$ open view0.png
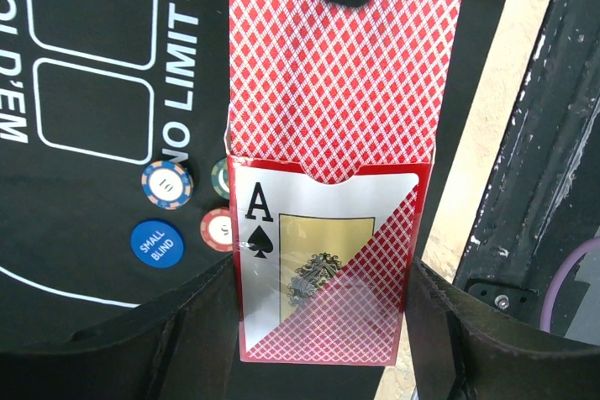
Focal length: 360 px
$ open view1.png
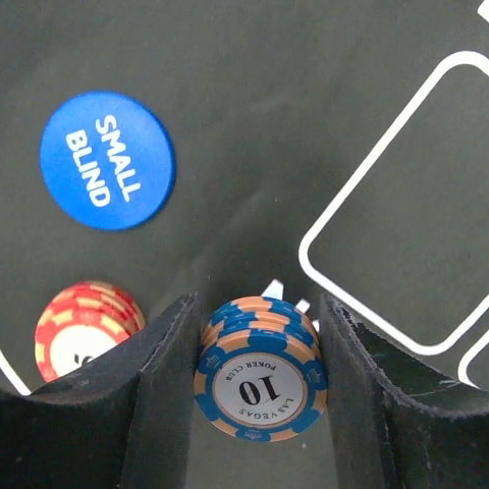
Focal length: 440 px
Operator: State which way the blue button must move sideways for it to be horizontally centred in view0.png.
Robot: right
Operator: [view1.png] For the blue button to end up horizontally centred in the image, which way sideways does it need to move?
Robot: right
